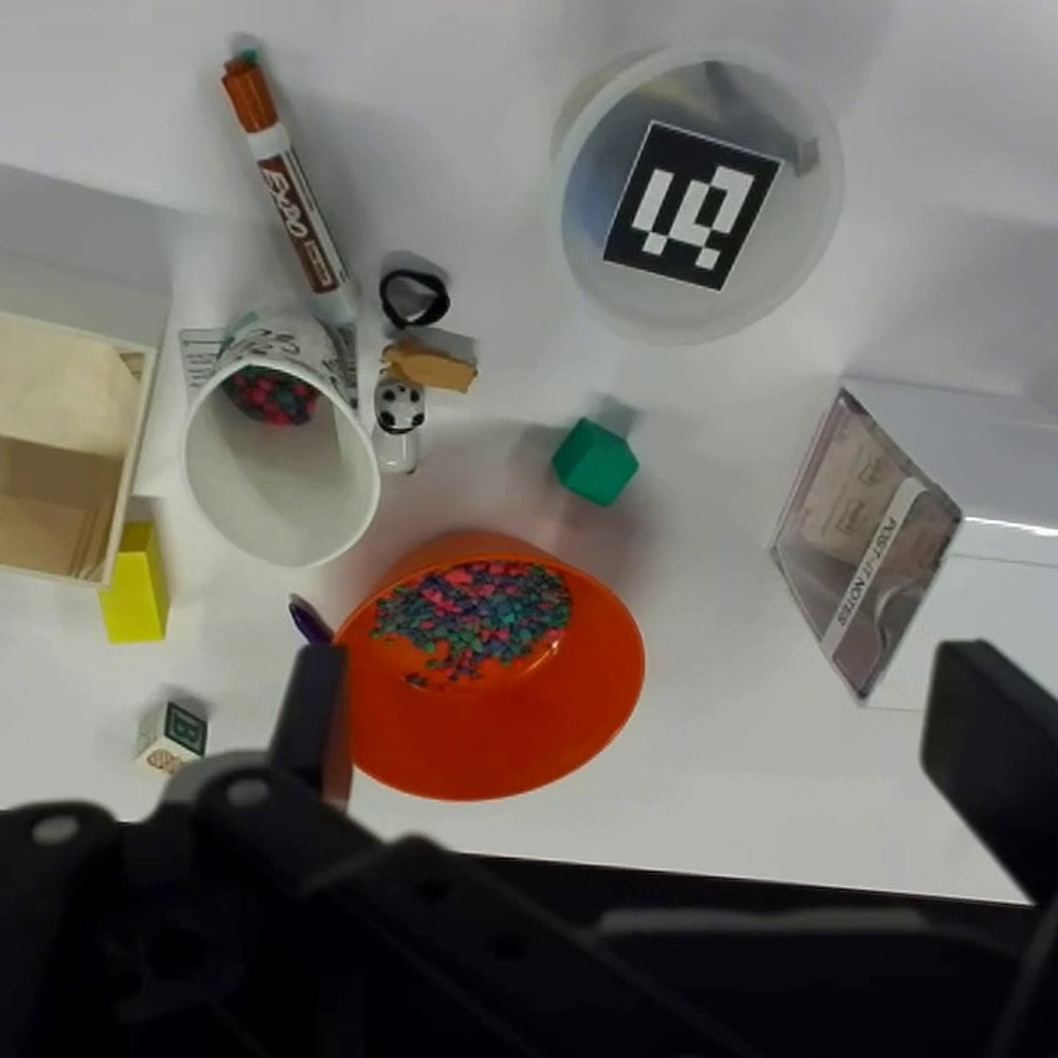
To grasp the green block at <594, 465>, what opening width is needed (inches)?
about 1.6 inches
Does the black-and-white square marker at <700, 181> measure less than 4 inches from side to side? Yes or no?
yes
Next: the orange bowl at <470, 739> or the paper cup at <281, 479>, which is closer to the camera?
the paper cup
